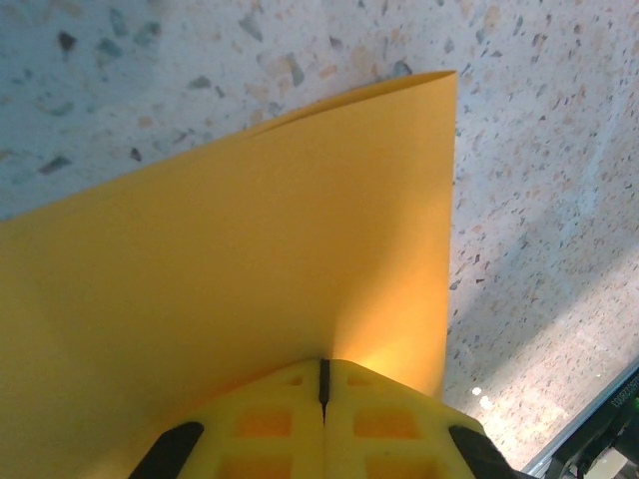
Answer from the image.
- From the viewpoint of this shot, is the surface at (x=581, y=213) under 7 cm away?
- No
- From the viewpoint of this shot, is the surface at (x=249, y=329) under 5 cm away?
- No
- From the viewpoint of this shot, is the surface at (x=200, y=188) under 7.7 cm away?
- Yes
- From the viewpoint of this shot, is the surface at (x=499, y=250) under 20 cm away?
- Yes
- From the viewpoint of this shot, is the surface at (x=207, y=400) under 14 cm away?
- Yes
